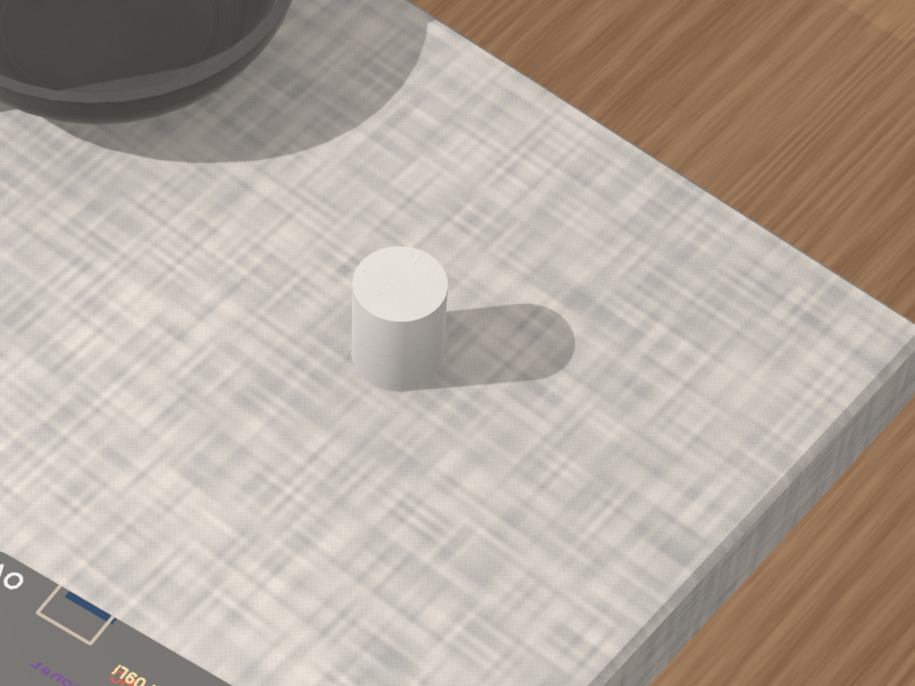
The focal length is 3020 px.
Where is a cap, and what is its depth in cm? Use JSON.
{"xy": [398, 318], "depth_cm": 67.3}
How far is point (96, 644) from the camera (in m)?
0.65
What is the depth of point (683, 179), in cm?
73.5
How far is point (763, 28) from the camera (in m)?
1.96
